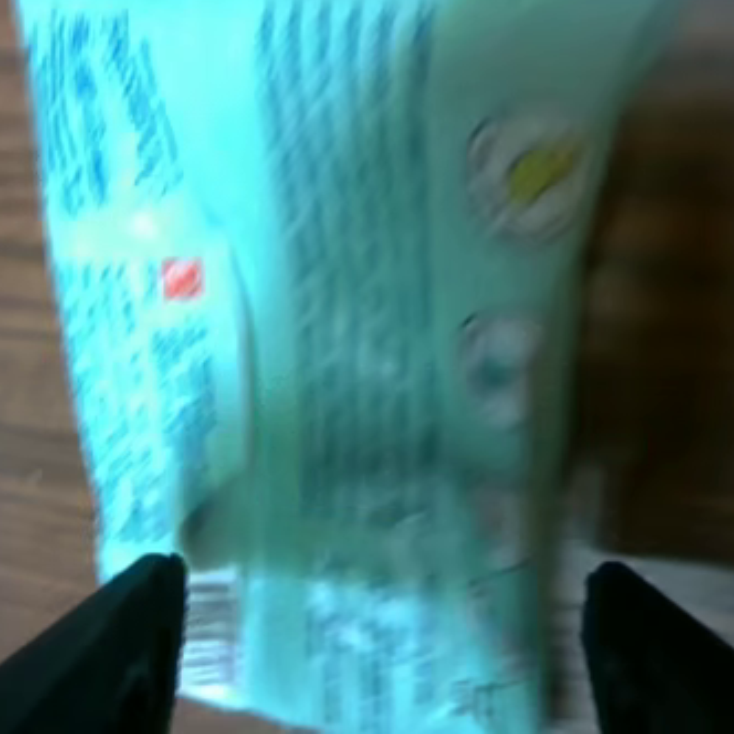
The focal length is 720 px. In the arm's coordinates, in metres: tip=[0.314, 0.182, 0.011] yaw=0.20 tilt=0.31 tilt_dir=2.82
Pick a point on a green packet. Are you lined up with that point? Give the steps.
Green packet: pixel (330, 102)
Where the gripper would land: (388, 595)
Gap right in the image ≈ -0.003 m
Gap up in the image ≈ 0.062 m
Image right, in the arm's axes = (cos(yaw), sin(yaw)) = (cos(0.20), sin(0.20)) = (0.980, 0.199)
Image up, in the arm's axes = (-sin(yaw), cos(yaw)) = (-0.199, 0.980)
Move = gap right · image right + gap up · image up = -0.003 · (0.980, 0.199) + 0.062 · (-0.199, 0.980) = (-0.015, 0.060) m
Goal = tip + move = (0.314, 0.182) + (-0.015, 0.060) = (0.299, 0.242) m
Length of the move = √((-0.015)² + 0.060²) = 0.062 m
Lined up (within 0.02 m)? 0.062 ≥ 0.02, so no
